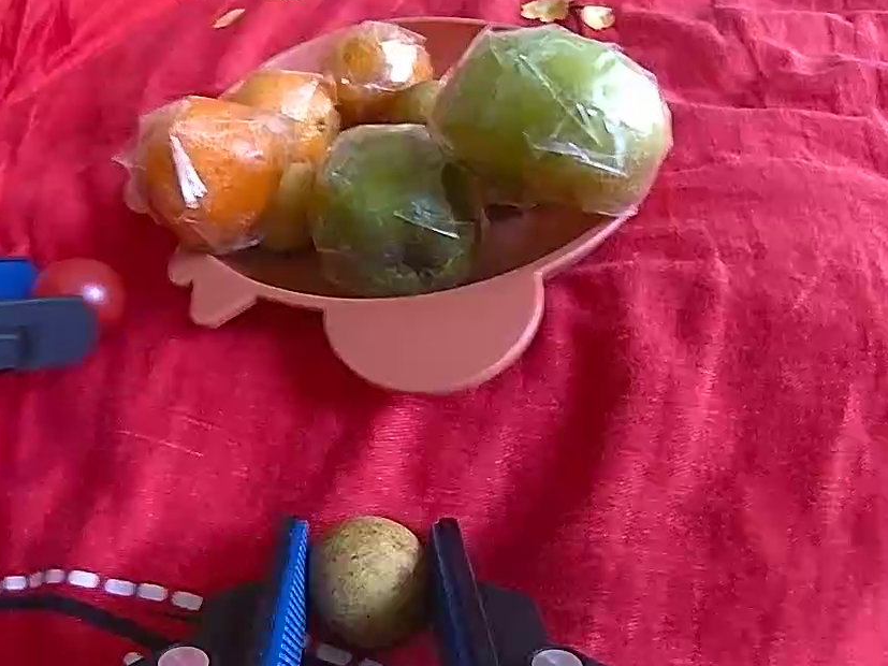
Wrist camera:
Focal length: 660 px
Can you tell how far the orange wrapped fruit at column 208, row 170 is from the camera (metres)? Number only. 0.155
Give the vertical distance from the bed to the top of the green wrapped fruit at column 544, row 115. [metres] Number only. 0.050
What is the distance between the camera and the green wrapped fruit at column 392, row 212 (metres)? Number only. 0.145
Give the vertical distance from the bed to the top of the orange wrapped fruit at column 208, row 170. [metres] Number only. 0.044
